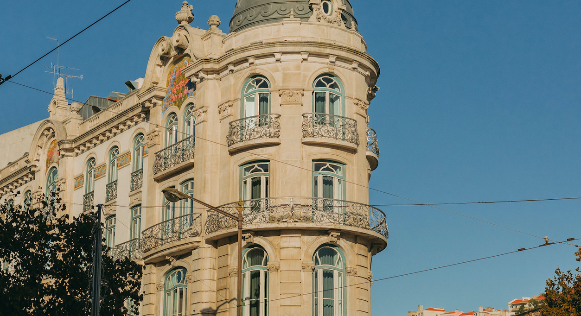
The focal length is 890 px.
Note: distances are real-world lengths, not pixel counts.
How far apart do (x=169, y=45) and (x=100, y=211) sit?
13125 mm

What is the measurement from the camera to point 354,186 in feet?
105

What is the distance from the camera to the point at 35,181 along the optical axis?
45151 mm

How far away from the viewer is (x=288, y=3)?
34.3 meters

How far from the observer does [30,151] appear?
1779 inches

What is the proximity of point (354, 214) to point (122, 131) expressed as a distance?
1274cm

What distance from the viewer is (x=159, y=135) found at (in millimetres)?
36349

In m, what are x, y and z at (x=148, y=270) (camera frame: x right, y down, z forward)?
(-5.63, 4.47, 35.13)

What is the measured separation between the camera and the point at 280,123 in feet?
105

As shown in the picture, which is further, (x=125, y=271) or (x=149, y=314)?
(x=149, y=314)

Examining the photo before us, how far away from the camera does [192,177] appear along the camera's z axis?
3395 centimetres

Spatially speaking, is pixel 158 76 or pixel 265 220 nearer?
pixel 265 220

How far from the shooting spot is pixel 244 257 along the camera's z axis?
31.5 m

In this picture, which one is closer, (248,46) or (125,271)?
(125,271)

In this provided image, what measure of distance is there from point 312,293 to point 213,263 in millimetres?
4157

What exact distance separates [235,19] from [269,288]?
37.3 ft

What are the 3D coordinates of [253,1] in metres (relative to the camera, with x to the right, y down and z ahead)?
(-1.46, -6.17, 35.02)

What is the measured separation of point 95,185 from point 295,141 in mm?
12656

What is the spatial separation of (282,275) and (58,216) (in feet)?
53.6

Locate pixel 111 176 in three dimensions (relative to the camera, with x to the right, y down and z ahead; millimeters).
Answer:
(-7876, 828, 39184)

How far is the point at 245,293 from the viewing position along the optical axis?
31.3 m
